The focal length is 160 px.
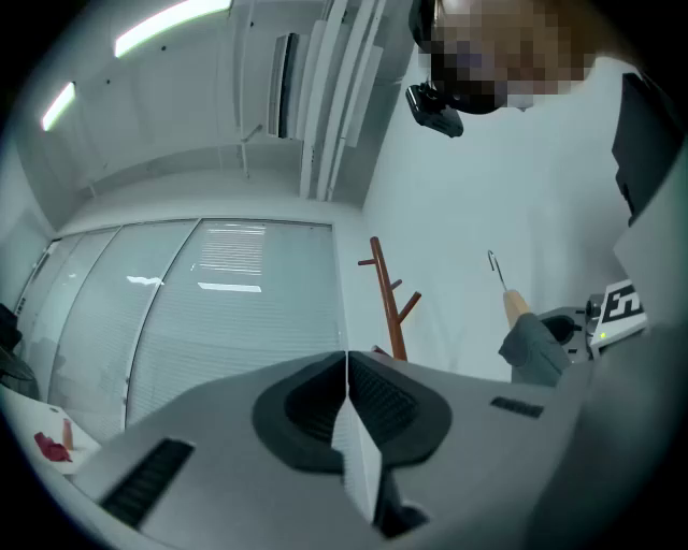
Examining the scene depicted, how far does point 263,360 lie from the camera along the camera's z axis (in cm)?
64.4

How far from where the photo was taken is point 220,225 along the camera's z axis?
0.991 meters

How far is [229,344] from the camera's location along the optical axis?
0.638 m

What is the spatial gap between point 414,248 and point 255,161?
5.629 feet

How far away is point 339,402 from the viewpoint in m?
0.090

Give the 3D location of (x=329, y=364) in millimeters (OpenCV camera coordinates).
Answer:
(-9, 52, 83)

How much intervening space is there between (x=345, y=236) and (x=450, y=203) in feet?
2.454

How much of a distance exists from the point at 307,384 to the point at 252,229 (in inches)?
47.69

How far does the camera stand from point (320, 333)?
77.4cm

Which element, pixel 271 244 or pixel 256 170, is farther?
pixel 256 170

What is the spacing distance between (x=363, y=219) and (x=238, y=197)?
43.35 inches

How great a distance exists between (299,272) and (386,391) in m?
0.918

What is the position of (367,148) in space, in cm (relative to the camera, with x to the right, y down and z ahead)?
(19.2, -110.8, 124.4)

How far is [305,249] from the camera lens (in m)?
1.036

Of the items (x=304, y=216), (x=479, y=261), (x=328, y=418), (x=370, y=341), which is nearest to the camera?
(x=328, y=418)

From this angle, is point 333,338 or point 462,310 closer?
point 462,310

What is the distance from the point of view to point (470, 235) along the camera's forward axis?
43.6 centimetres

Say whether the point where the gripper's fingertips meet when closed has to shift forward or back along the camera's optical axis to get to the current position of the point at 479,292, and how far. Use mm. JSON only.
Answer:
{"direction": "forward", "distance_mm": 288}

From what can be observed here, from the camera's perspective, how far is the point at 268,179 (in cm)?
136.8

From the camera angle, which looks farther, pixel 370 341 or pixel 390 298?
pixel 370 341

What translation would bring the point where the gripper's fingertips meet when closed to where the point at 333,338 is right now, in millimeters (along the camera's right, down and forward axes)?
(-67, 281, 664)

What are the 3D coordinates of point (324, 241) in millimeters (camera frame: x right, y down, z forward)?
(-149, -216, 1109)

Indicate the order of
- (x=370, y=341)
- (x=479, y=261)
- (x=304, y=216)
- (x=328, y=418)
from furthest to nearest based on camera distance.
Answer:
(x=304, y=216), (x=370, y=341), (x=479, y=261), (x=328, y=418)

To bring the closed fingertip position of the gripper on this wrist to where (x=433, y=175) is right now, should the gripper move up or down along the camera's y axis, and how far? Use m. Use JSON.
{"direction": "up", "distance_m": 0.468}

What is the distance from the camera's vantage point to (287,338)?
72.4 cm

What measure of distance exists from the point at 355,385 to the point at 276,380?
54 mm

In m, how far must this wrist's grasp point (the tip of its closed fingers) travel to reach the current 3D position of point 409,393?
0.058
